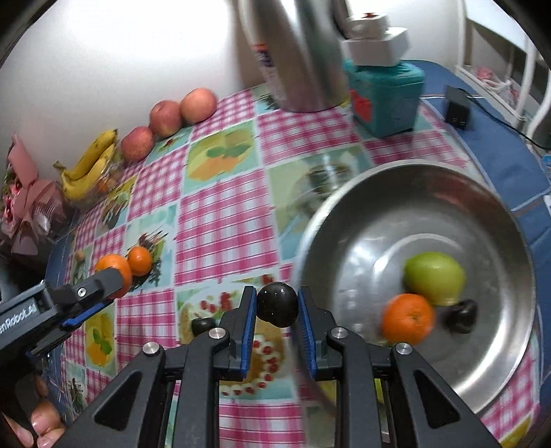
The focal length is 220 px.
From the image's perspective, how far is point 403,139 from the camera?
218mm

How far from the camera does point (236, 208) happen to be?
0.238 metres

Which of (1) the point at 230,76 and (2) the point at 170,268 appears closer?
(2) the point at 170,268

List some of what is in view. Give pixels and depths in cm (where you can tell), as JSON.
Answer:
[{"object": "small dark fruit", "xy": [461, 314]}, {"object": "green apple", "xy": [435, 277], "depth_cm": 11.6}, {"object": "dark plum", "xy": [277, 307], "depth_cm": 11.1}, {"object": "steel bowl", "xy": [487, 220]}]

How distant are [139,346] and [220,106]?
42.9 cm

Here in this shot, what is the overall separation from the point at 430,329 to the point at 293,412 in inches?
4.96

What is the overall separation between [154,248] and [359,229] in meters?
0.245

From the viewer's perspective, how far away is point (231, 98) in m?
0.380

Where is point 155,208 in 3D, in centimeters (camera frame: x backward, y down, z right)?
(-28.7, -2.5, -17.8)

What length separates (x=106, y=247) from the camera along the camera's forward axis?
11.62 inches

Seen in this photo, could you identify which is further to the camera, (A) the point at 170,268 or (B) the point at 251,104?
(B) the point at 251,104

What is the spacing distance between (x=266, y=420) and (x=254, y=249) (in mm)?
164

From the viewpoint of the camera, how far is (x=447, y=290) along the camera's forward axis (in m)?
0.110

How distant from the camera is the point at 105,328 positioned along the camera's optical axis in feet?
0.720

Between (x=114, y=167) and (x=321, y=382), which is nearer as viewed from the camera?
(x=321, y=382)

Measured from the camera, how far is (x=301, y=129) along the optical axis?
0.884 feet

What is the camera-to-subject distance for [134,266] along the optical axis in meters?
0.215

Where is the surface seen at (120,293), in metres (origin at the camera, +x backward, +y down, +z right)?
(-0.120, 0.048, -0.111)
